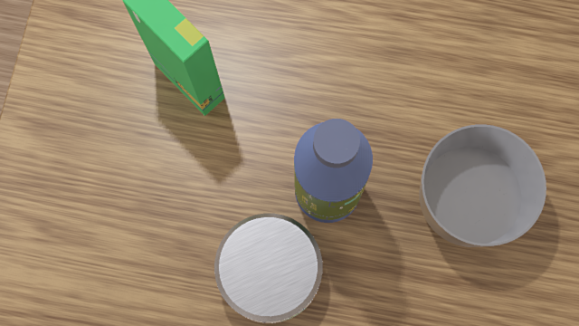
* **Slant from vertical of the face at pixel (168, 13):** 90°
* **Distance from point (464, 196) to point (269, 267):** 0.174 meters
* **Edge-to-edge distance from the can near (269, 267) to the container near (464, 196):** 0.089 meters
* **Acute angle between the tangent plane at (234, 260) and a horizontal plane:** 0°
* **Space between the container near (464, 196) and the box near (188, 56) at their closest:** 0.176 meters
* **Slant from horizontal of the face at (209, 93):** 90°
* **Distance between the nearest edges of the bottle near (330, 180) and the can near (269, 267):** 0.012 meters
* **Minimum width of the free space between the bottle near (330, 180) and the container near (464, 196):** 0.043 meters
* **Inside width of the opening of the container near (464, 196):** 0.093 meters
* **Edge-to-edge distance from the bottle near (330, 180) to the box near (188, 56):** 0.092 meters
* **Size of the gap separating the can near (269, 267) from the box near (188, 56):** 0.101 meters
